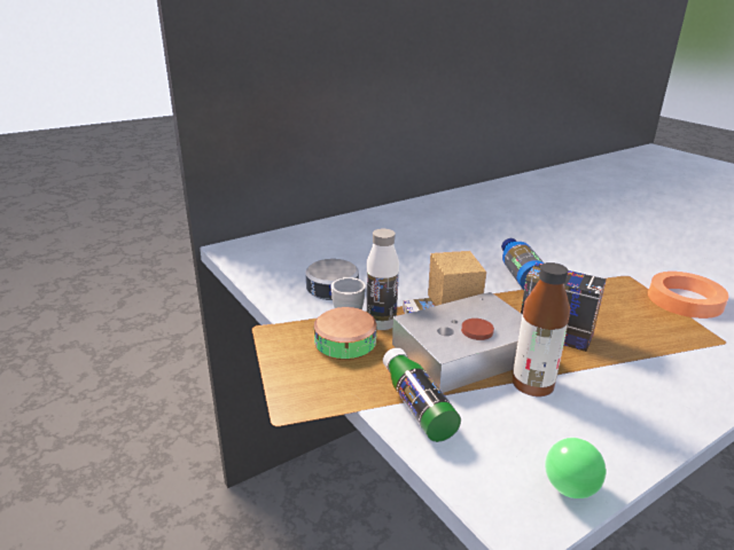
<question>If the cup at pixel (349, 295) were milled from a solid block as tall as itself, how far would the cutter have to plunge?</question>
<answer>About 4.7 cm.</answer>
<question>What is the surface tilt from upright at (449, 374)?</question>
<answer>About 0 degrees.</answer>
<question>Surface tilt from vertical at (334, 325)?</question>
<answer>About 90 degrees.</answer>
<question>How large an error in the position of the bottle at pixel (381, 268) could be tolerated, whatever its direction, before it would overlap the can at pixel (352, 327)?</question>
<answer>About 1.1 cm.</answer>
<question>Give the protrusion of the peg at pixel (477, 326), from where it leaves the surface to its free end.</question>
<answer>About 0.8 cm.</answer>
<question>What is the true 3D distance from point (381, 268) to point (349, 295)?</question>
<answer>About 6.9 cm.</answer>
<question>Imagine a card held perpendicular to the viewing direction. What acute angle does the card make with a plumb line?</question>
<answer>About 28 degrees.</answer>
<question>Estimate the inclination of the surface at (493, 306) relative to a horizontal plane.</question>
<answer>About 0 degrees.</answer>
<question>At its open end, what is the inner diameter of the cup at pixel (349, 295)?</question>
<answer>About 4.4 cm.</answer>
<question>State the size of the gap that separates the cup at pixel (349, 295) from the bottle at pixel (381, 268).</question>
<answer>About 0.6 cm.</answer>
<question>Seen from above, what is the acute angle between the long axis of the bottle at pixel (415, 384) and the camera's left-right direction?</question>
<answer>About 68 degrees.</answer>
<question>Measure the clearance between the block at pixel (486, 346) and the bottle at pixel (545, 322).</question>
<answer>About 0.8 cm.</answer>
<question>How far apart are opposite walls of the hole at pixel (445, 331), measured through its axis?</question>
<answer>About 2.2 cm.</answer>
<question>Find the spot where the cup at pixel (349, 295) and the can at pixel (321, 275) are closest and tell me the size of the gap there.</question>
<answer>About 2.0 cm.</answer>
